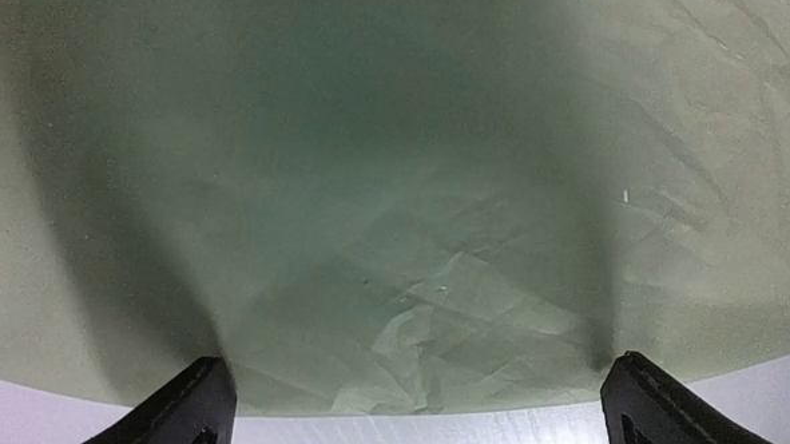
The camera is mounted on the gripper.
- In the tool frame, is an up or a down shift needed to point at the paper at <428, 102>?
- up
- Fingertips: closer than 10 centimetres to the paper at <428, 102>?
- yes
